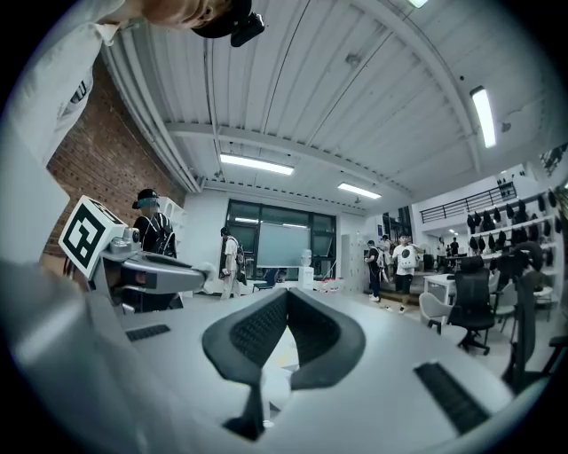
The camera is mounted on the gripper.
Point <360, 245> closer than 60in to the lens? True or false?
False
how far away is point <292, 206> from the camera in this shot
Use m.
That's 4.048m.
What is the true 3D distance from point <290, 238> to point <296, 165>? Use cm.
Roughly 222.4cm in a straight line.
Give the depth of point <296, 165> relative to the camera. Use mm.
It's 2539mm away.
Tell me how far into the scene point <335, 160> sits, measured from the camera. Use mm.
I'd say 2110mm.
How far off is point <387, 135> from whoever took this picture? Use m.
Depth: 1.492m.
